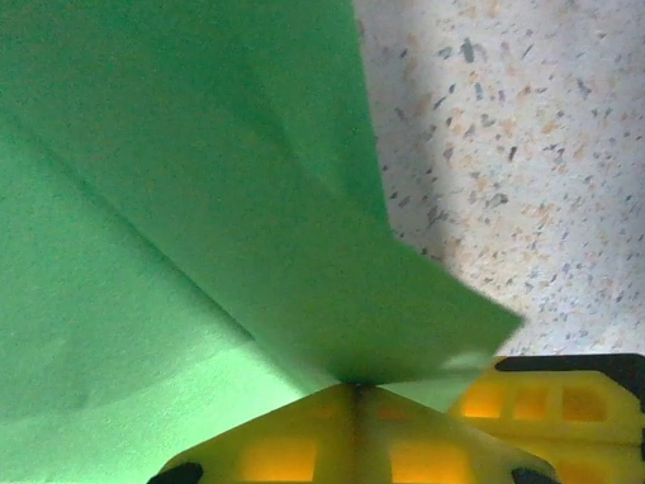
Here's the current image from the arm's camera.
- Kindly provide the distance between the surface at column 638, row 392 and the surface at column 180, row 435.
a) 51 mm b) 101 mm
- b
- Looking from the camera, how much further away is the surface at column 493, row 288 than the surface at column 180, row 435?
a) 17 mm b) 11 mm c) 43 mm d) 27 mm
- d
- In this photo, does the surface at column 143, row 473 lie less than 220 mm from the point the shot was taken from?
a) No b) Yes
- b
- Find the depth of the surface at column 638, row 392.
a) 107 mm b) 26 mm c) 217 mm d) 53 mm
- a
- Using depth, how far is the surface at column 493, row 288 from the surface at column 143, row 473?
a) 96 mm b) 28 mm c) 52 mm
- a
- The surface at column 370, row 180 is it farther from camera than the surface at column 298, row 451?
a) No b) Yes
- b
